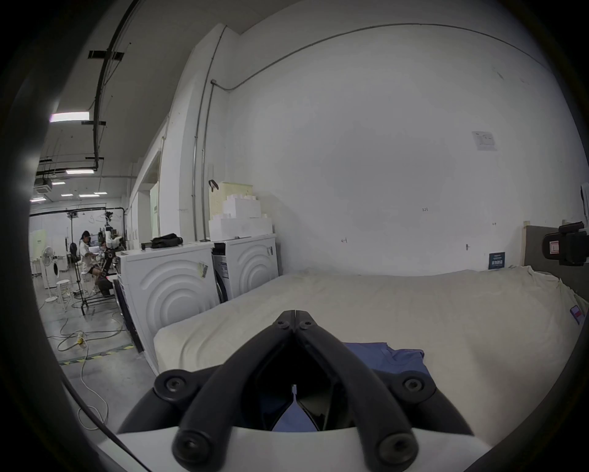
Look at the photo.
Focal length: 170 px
(1) How far off is point <359, 266> from whoever took this picture? Give it in inches. Digits only.
Solution: 51.1
(2) What distance separates point <374, 225> from point <375, 141>? Give it in inches. Digits only.
Solution: 25.9
(3) What is the depth separation between point <420, 299> and point <375, 141>, the farther of the two? Give it in inches. Digits only.
Solution: 18.6
(4) Is point <422, 256> at a shallower depth than point <170, 303>? Yes or no?
Solution: No.
(5) Point <374, 225> closer than point <212, 354>? Yes or no?
Solution: No.
(6) Work out how far point <359, 266> is from point <420, 299>. Give it in inches. Digits only.
Solution: 25.5
